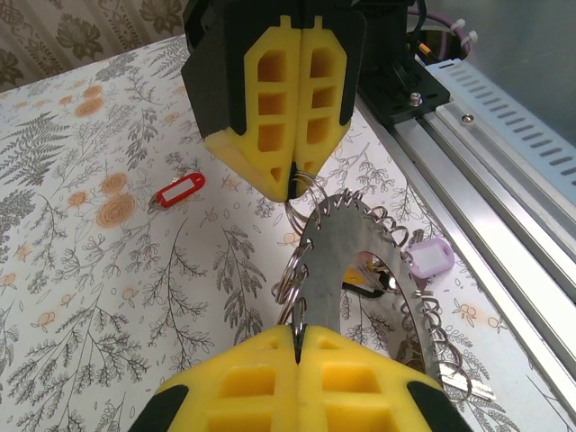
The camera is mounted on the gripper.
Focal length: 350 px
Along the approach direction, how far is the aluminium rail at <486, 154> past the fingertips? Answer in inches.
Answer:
8.3 inches
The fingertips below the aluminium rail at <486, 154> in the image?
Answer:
yes
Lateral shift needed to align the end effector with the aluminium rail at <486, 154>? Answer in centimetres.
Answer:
15.8 centimetres to the right
